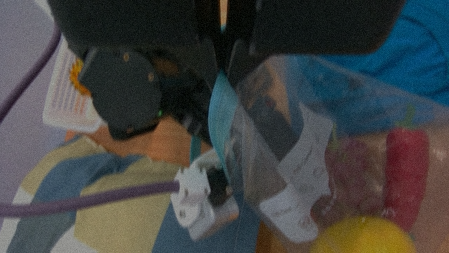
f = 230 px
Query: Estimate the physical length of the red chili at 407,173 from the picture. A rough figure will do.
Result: It's 9 centimetres long.
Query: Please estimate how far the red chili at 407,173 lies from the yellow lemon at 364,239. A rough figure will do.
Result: 8 centimetres or so.
